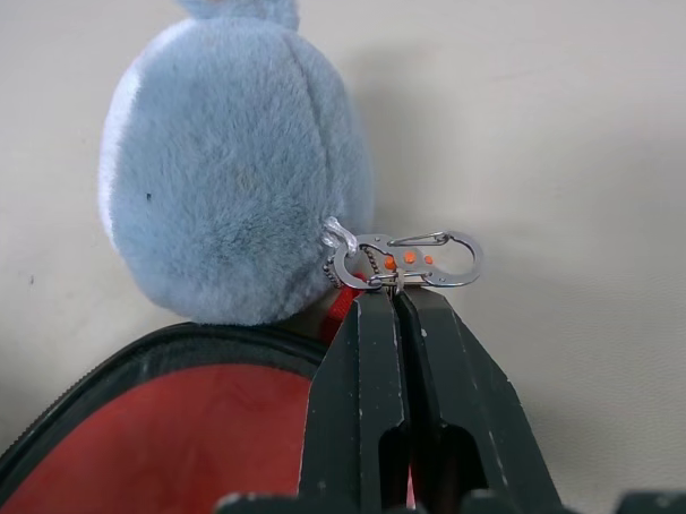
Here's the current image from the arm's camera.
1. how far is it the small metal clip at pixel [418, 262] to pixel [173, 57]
6.9 cm
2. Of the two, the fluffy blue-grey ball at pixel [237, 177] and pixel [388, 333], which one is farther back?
the fluffy blue-grey ball at pixel [237, 177]
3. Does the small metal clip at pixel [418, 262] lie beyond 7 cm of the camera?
yes
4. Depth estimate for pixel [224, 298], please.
10.2 cm
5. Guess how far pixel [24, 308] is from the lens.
17.0 cm
